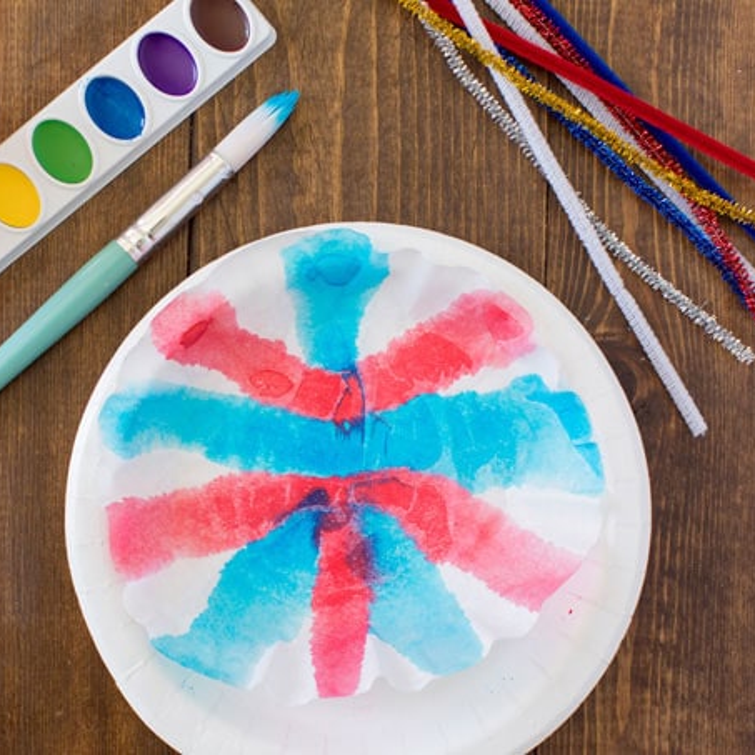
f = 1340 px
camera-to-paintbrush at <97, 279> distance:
51.4 centimeters
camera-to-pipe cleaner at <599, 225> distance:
53.0 centimeters
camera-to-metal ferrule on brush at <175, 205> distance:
51.5 centimeters
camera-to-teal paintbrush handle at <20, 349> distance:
51.6 centimeters
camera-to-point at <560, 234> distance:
53.0 centimeters
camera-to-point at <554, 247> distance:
53.0 centimeters
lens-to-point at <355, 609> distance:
48.9 centimeters
